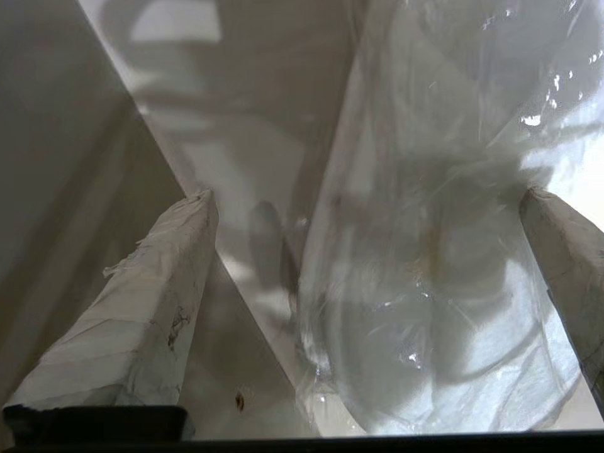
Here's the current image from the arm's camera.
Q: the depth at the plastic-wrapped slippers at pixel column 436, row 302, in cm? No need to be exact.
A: Around 14 centimetres
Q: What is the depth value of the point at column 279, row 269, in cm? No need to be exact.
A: Around 18 centimetres
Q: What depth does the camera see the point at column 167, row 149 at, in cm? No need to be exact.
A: Around 15 centimetres
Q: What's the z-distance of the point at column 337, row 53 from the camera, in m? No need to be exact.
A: Around 0.14 metres
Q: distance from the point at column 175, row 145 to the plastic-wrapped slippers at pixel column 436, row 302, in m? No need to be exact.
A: Around 0.11 metres
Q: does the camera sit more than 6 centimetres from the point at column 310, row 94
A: Yes
